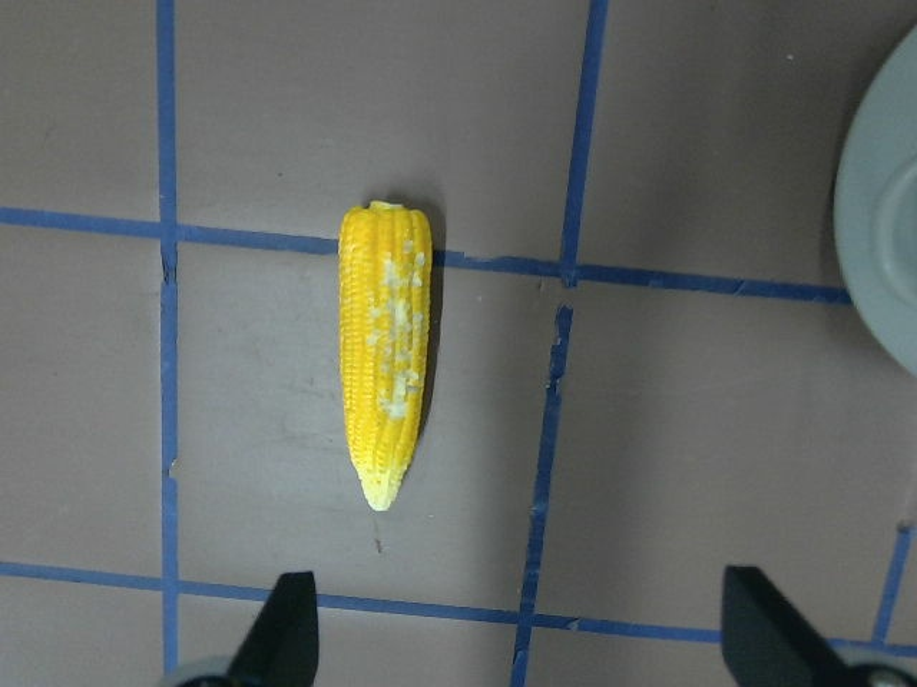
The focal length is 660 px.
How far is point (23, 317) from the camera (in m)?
0.407
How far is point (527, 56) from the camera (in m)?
0.370
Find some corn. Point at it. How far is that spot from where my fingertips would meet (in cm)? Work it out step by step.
Where the fingertips would meet: pixel (513, 584), depth ≈ 16.0 cm
Corn: pixel (383, 246), depth ≈ 34.8 cm
Forward = object depth - fingertip depth = 34.8 - 16.0 = 18.8 cm
Right of the fingertips ≈ -5.4 cm
Down from the fingertips ≈ -11.0 cm
Straight-line distance = √(forward² + right² + down²) = √(18.8² + (-5.4)² + (-11.0)²) = 22.4 cm
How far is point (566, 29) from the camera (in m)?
0.366
